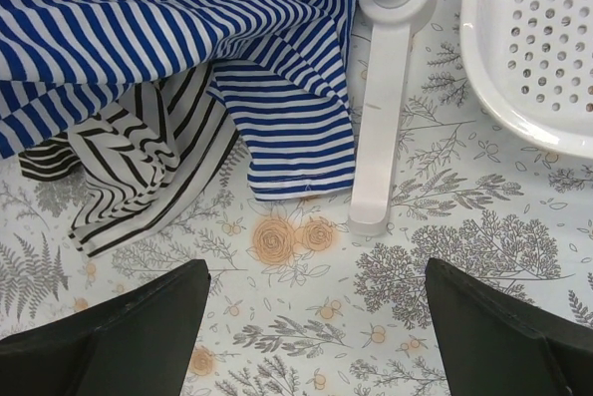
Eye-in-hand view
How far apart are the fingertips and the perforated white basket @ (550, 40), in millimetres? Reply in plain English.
Looks like 257 mm.
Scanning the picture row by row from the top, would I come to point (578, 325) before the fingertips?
No.
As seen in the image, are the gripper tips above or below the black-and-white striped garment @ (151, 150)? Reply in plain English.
In the image, the gripper tips are below the black-and-white striped garment @ (151, 150).
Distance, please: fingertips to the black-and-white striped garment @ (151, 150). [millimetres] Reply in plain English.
About 227 mm.
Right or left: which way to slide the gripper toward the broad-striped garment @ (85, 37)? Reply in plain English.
I'd say left.
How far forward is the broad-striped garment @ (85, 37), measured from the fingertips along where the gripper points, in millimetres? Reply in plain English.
That'd be 99 mm.
